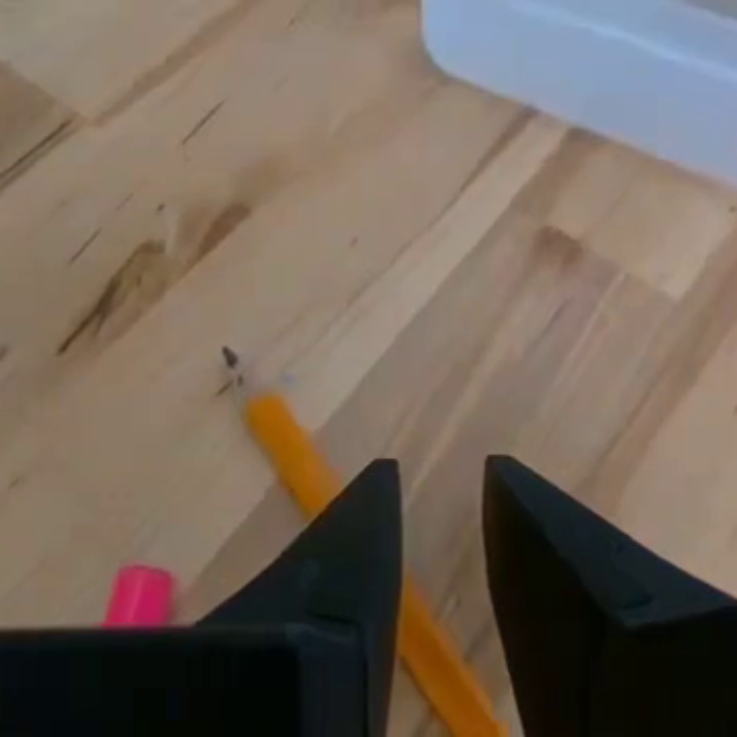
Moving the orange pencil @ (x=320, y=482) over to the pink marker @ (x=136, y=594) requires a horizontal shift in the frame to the left.
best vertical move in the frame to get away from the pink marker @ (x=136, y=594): up
